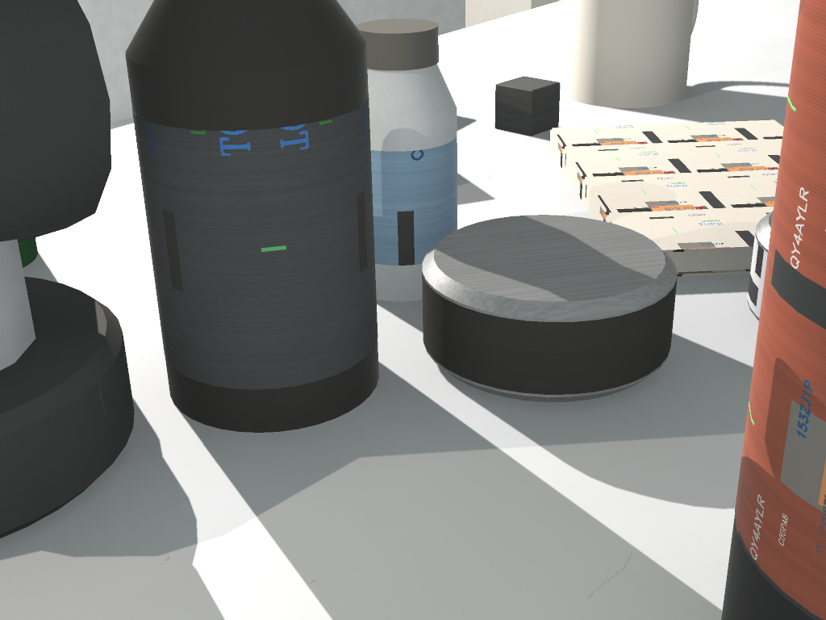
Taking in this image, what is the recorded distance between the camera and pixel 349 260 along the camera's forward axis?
320mm

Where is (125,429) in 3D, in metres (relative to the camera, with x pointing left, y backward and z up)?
(0.084, -0.315, -0.035)

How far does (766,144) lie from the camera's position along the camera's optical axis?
0.552 metres

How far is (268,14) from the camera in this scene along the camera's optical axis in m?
0.286

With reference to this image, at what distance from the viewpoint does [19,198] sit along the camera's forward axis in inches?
10.85

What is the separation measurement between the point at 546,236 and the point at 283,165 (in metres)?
0.116

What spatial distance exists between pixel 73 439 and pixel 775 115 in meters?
0.498

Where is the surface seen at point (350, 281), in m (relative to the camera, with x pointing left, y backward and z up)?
(0.019, -0.322, 0.009)

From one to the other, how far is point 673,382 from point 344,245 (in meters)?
0.119

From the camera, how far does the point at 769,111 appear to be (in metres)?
0.657

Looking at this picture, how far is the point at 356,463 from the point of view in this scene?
0.311 metres

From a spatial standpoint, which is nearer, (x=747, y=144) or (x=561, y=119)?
(x=747, y=144)

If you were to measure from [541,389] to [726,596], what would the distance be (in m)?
0.118

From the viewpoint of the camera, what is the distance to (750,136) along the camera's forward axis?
0.566 meters

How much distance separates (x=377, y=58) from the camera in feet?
1.254

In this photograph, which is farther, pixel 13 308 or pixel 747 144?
pixel 747 144

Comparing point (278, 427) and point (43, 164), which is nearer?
point (43, 164)
